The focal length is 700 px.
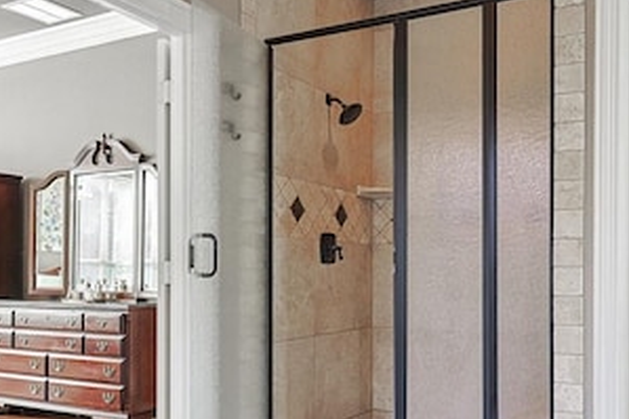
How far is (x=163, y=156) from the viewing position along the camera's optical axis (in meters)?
2.89

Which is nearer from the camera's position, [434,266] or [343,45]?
[434,266]

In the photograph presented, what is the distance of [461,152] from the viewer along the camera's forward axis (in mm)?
3072

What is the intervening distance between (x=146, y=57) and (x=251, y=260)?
8.86ft

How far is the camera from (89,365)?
186 inches

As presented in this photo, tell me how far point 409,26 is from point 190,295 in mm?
1438

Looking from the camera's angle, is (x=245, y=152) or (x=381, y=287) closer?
(x=245, y=152)

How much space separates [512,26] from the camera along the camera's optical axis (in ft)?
9.01

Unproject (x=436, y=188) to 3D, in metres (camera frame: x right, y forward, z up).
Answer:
(0.54, 3.07, 0.09)

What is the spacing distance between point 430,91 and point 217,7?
0.97m

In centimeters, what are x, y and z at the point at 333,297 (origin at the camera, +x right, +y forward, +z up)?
(11, 375, -48)

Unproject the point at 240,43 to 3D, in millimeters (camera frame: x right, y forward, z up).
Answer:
(-311, 3143, 708)

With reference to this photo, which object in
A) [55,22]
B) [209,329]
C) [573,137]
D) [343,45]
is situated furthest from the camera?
[55,22]

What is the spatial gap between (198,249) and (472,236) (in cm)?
116

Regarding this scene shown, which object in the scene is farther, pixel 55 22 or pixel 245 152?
pixel 55 22

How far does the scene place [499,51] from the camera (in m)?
2.76

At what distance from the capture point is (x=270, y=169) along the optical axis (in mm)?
3299

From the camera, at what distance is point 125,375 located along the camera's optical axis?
15.1 ft

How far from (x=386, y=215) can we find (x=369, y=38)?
1.05 meters

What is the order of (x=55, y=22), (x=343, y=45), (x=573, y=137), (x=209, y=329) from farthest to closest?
(x=55, y=22) > (x=343, y=45) > (x=209, y=329) > (x=573, y=137)

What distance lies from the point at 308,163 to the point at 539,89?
128 cm

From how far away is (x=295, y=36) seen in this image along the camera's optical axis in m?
3.27

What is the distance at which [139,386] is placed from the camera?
462 centimetres
